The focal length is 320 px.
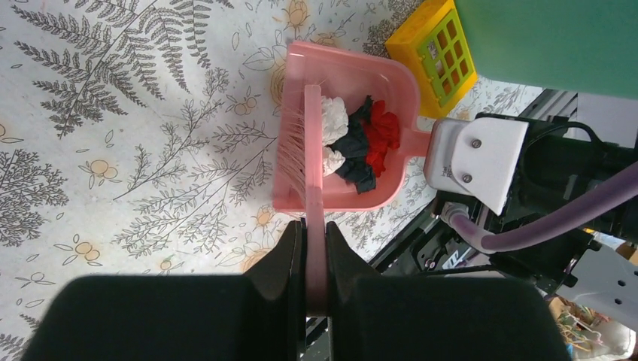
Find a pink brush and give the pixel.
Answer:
(311, 165)

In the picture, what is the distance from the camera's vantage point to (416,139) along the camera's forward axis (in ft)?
1.00

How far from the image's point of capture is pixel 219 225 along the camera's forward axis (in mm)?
278

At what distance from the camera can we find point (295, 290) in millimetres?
68

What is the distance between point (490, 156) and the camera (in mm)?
176

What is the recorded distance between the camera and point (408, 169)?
15.10 inches

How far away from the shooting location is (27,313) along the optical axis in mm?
222

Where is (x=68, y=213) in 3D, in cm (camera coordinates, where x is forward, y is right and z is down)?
(21.5, -17.0, 2.0)

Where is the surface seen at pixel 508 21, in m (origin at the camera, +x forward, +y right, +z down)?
(0.278, 0.164, -0.141)

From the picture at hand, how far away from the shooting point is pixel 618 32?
0.23 meters

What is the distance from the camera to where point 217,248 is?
0.28 meters

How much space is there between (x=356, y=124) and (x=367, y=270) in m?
0.23

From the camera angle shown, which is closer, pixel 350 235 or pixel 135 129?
pixel 135 129

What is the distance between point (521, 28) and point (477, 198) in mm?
187

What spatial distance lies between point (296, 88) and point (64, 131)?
0.16 metres

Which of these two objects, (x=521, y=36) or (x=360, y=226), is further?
(x=360, y=226)

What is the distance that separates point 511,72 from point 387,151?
15.5cm

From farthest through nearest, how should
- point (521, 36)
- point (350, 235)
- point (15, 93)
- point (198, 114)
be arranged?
point (350, 235), point (521, 36), point (198, 114), point (15, 93)
